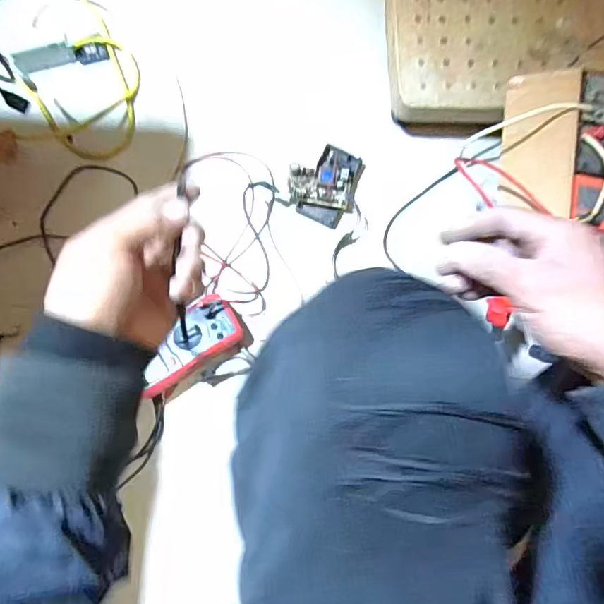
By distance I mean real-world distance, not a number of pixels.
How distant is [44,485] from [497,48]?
856 millimetres

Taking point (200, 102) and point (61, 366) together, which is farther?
point (200, 102)

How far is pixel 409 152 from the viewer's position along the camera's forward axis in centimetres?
79.2

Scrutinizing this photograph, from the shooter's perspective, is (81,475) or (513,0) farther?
(513,0)

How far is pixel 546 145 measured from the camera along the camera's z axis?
2.121 ft

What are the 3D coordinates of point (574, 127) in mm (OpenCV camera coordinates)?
(369, -236, 628)

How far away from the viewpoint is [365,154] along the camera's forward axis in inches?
31.73

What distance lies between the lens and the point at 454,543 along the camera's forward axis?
0.645ft

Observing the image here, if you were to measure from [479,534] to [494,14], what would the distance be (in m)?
0.84

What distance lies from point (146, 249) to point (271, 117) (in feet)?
1.86

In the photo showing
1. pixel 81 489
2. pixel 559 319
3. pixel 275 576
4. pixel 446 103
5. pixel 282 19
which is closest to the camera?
pixel 275 576

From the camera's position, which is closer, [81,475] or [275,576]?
[275,576]

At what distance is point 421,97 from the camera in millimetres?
749

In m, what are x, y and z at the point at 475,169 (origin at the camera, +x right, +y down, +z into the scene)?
(0.260, -0.199, 0.698)

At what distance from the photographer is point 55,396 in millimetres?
259

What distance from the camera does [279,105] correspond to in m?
0.82

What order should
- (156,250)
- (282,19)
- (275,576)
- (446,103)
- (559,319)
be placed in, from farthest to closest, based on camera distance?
(282,19), (446,103), (156,250), (559,319), (275,576)

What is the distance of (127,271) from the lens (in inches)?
11.15

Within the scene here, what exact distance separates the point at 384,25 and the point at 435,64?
5.10 inches

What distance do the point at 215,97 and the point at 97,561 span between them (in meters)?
0.76

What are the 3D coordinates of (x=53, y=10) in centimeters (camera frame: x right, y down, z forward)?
(-43.7, -51.3, 81.7)

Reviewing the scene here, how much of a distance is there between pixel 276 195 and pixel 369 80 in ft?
0.83

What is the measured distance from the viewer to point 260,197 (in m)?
0.80
